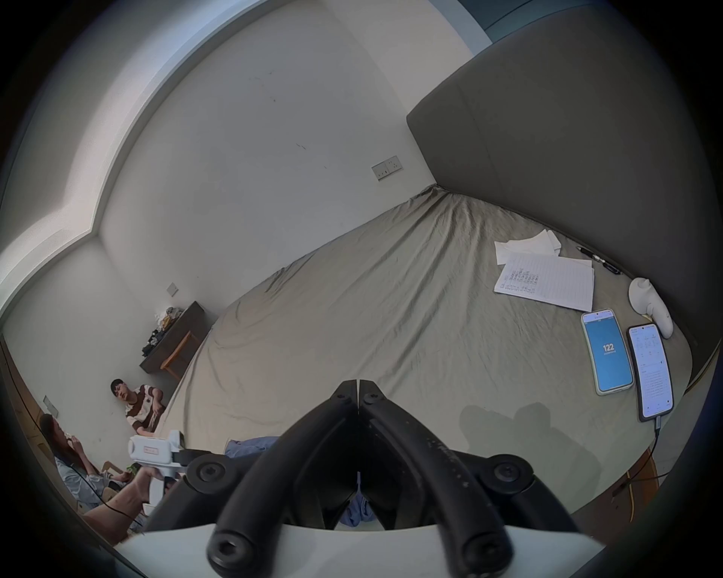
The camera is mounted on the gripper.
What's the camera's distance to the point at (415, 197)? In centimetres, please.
124.8cm
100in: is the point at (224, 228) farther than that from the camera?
No
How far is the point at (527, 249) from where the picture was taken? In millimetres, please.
416mm
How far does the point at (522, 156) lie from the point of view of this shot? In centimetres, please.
36.8cm
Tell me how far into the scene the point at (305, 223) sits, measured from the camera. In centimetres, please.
136.2cm
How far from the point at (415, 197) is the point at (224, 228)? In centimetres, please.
136.3cm
